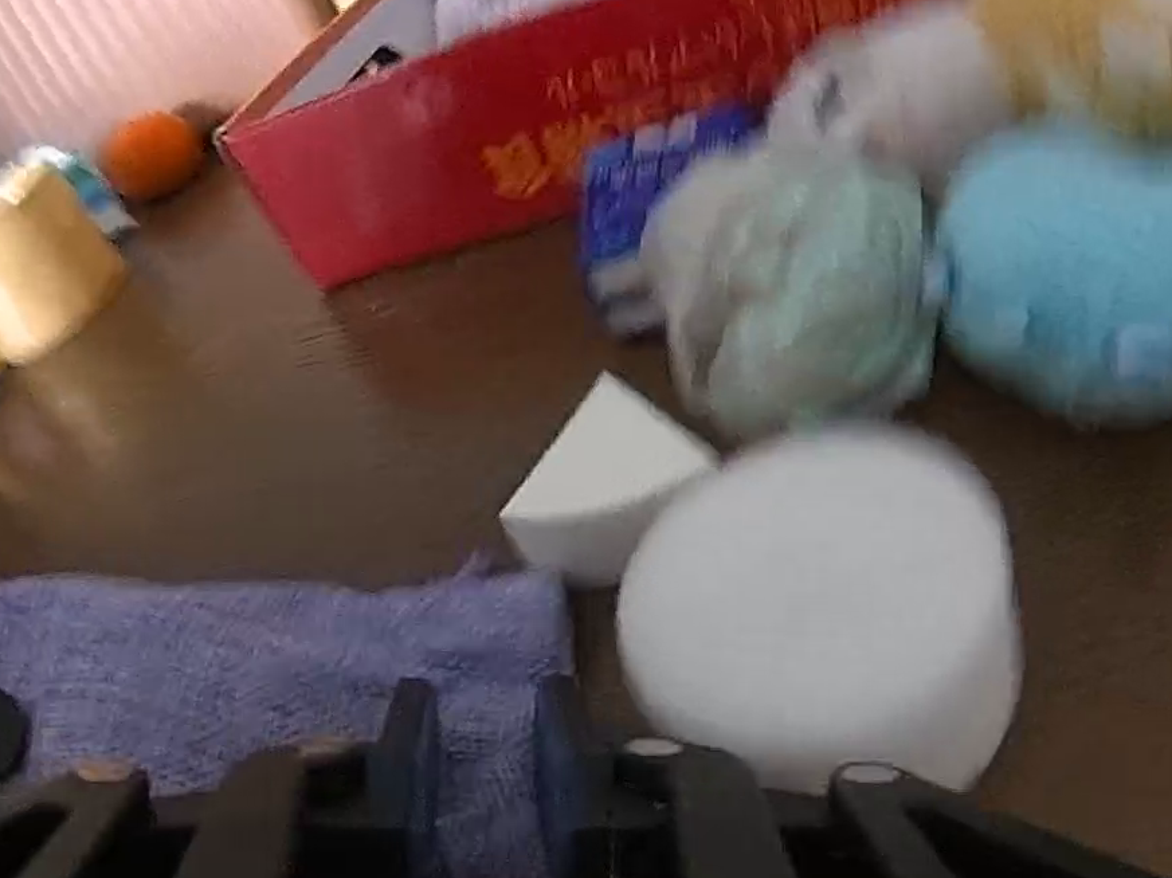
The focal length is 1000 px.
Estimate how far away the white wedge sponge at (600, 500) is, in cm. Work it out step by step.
Physical span ≈ 3.9 cm
Edges: (548, 571), (666, 412)
Span in pixels = √((666 - 548)² + (571 - 412)²) = 198 px
Distance from the camera = focal length × physical span / span in pixels = 1000 × 3.9 / 198 = 19.7 cm
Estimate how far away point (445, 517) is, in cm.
23.7
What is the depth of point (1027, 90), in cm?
19.8
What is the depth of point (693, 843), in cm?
8.2
